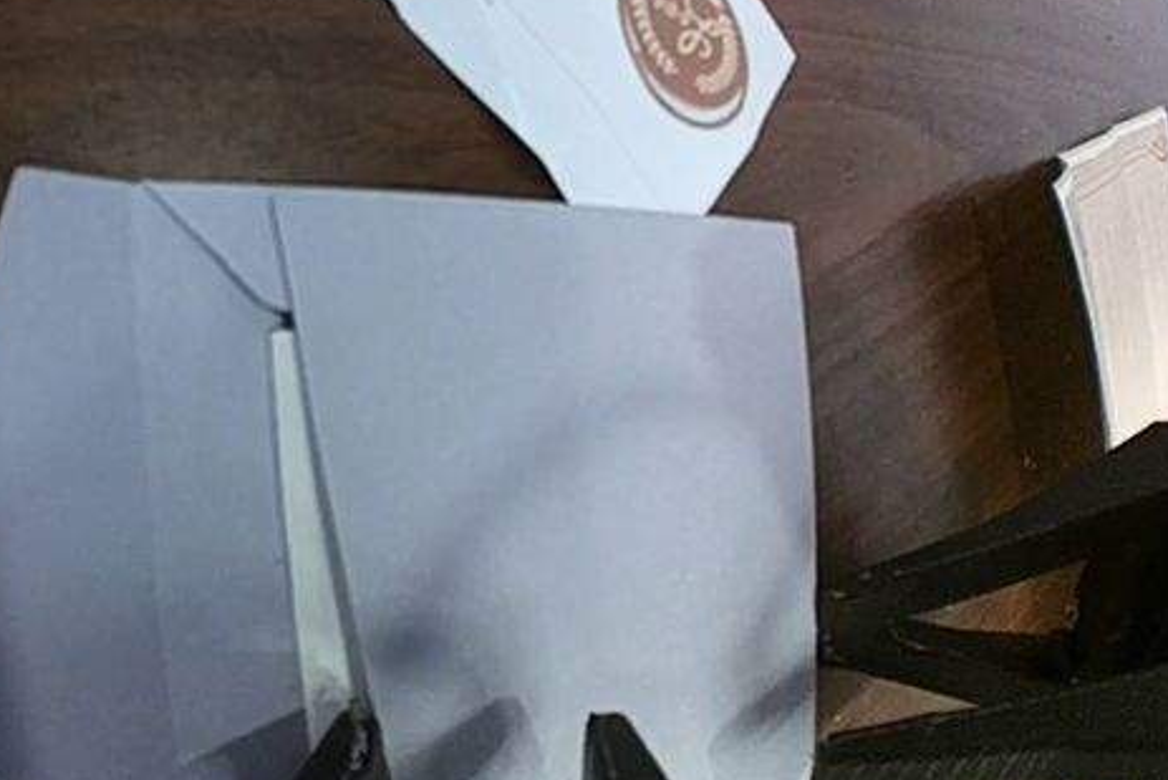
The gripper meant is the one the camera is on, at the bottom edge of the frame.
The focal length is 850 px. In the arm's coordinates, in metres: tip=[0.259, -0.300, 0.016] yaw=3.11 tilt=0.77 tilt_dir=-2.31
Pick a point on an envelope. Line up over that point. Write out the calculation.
Envelope: pixel (536, 410)
Spot straight below the gripper: (460, 737)
Error right in the image ≈ 0.011 m
Error up in the image ≈ 0.042 m
Image right, in the arm's axes = (cos(yaw), sin(yaw)) = (cos(3.11), sin(3.11)) = (-1.000, 0.032)
Image up, in the arm's axes = (-sin(yaw), cos(yaw)) = (-0.032, -1.000)
Move = error right * image right + error up * image up = 0.011 * (-1.000, 0.032) + 0.042 * (-0.032, -1.000) = (-0.012, -0.042) m
Target = tip + move = (0.259, -0.300) + (-0.012, -0.042) = (0.247, -0.342) m
Distance to move = sqrt((-0.012)^2 + (-0.042)^2) = 0.044 m
Lined up before moving (within 0.02 m)? 0.044 >= 0.02, so no
